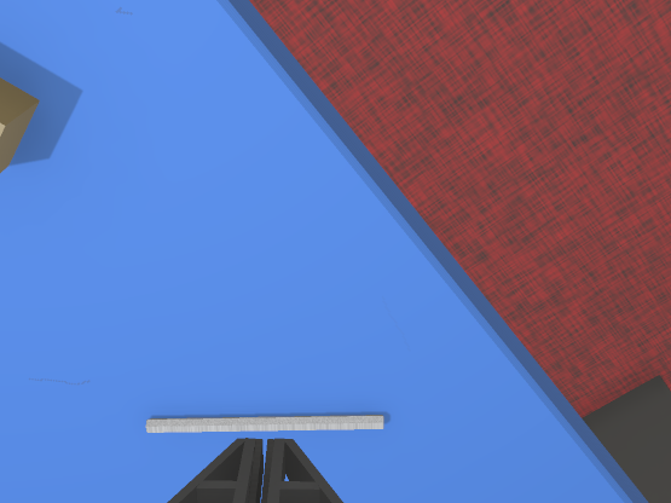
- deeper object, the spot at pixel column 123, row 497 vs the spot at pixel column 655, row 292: spot at pixel column 655, row 292
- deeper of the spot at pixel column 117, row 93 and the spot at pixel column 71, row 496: spot at pixel column 71, row 496
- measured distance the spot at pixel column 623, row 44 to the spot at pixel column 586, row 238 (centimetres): 24.3
